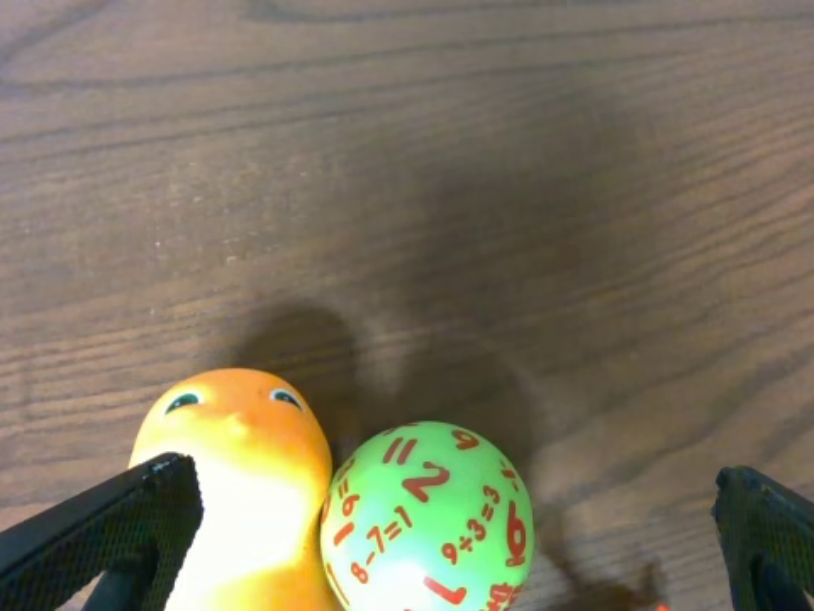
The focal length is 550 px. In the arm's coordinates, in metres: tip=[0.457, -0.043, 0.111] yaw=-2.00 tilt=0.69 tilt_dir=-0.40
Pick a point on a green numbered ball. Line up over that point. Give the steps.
Green numbered ball: at (429, 508)
Going straight down, the gripper lands at: (458, 485)
Offset right in the image ~ -0.007 m
Offset up in the image ~ -0.006 m
Image right, in the arm's axes = (cos(yaw), sin(yaw)) = (cos(-2.00), sin(-2.00)) = (-0.416, -0.909)
Image up, in the arm's axes = (-sin(yaw), cos(yaw)) = (0.909, -0.416)
Move = offset right * image right + offset up * image up = -0.007 * (-0.416, -0.909) + (-0.006) * (0.909, -0.416) = (-0.003, 0.009) m
Target = tip + move = (0.457, -0.043) + (-0.003, 0.009) = (0.454, -0.034) m
Length of the move = sqrt((-0.003)**2 + 0.009**2) = 0.009 m
Lined up already (within 0.02 m)? 0.009 < 0.02, so yes
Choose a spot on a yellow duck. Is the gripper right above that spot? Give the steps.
Yellow duck: at (233, 418)
Going straight down, the gripper lands at: (458, 485)
Offset right in the image ~ -0.064 m
Offset up in the image ~ 0.018 m
Image right, in the arm's axes = (cos(yaw), sin(yaw)) = (cos(-2.00), sin(-2.00)) = (-0.416, -0.909)
Image up, in the arm's axes = (-sin(yaw), cos(yaw)) = (0.909, -0.416)
Move = offset right * image right + offset up * image up = -0.064 * (-0.416, -0.909) + 0.018 * (0.909, -0.416) = (0.043, 0.051) m
Target = tip + move = (0.457, -0.043) + (0.043, 0.051) = (0.500, 0.008) m
Length of the move = sqrt(0.043**2 + 0.051**2) = 0.067 m
Lined up (within 0.02 m)? 0.067 >= 0.02, so no
